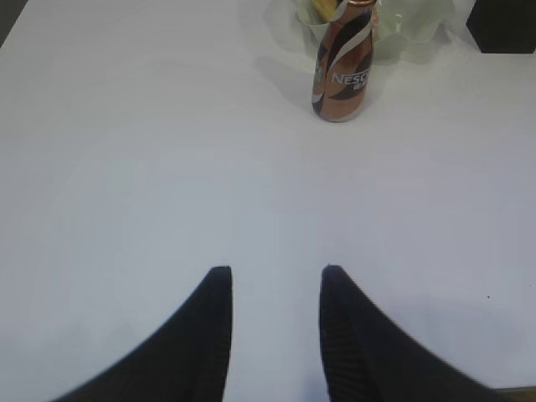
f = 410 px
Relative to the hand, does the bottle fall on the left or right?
right
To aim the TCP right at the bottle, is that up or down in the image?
up
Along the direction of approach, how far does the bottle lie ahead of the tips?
0.337 m
